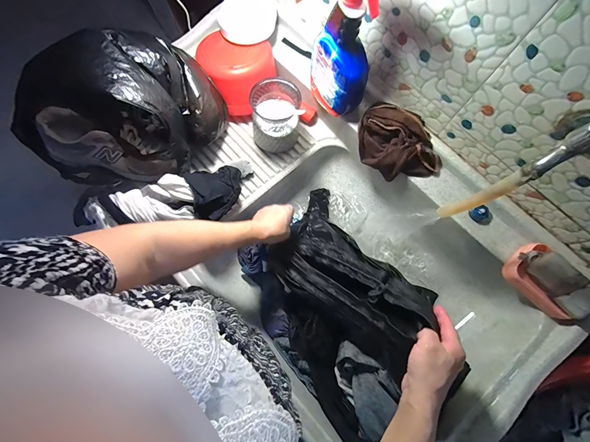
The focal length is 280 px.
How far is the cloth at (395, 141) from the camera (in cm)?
58.2
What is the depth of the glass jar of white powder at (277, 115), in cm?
62.1
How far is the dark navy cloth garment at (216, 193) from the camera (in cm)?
56.4
